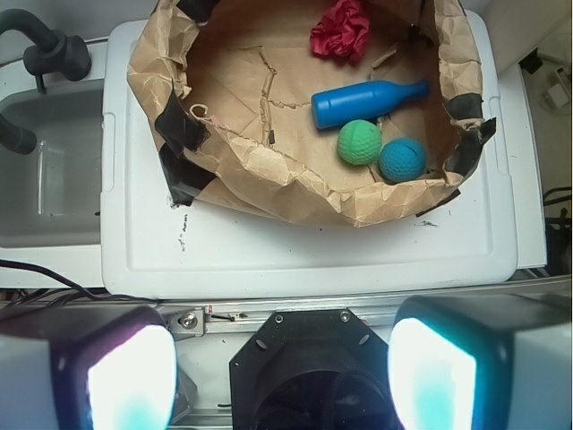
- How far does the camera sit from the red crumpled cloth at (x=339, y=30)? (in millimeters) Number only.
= 261
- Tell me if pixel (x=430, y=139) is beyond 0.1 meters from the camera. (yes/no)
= yes
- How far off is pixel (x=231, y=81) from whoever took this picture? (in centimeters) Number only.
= 28.0
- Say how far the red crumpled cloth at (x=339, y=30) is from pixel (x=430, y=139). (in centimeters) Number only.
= 12.9
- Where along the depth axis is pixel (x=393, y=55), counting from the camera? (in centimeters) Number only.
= 27.0
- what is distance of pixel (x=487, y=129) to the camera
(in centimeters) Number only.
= 17.0
